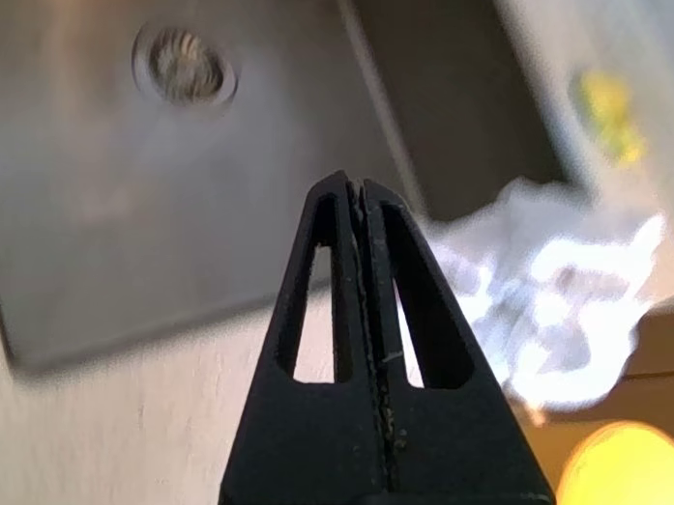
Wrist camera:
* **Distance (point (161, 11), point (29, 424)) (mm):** 415
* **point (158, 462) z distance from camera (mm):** 359
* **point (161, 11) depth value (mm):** 585
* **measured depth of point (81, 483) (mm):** 337
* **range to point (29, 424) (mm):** 334
